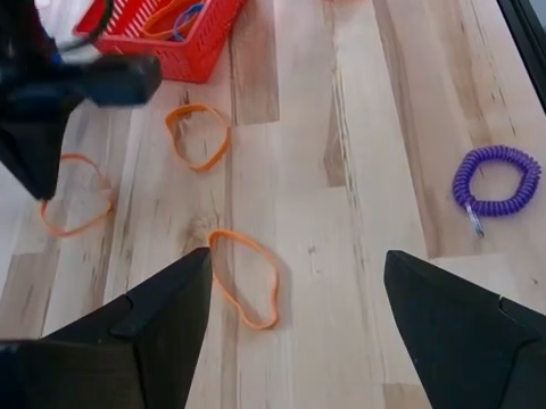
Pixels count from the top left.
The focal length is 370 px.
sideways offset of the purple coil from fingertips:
14cm to the right
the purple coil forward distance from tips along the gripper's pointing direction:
14cm
